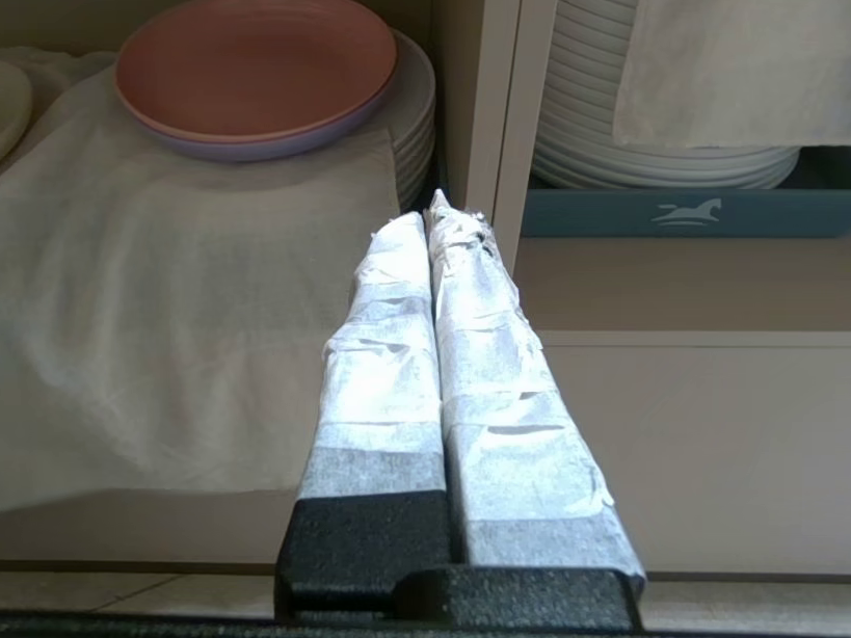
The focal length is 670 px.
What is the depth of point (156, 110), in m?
0.435
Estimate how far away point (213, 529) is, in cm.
62.2
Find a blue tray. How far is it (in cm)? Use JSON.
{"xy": [815, 205], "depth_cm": 46.5}
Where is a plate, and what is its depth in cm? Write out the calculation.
Position in the image: (257, 62)
Endpoints: (116, 71), (395, 58)
Apparent size = √((395 - 116)² + (71 - 58)²) = 279 px
Physical size ≈ 18.8 cm
Depth = focal length × physical size / apparent size = 670 × 18.8 / 279 = 45.1 cm
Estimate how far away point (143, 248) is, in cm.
40.3
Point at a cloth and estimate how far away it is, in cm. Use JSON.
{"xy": [34, 345], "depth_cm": 39.2}
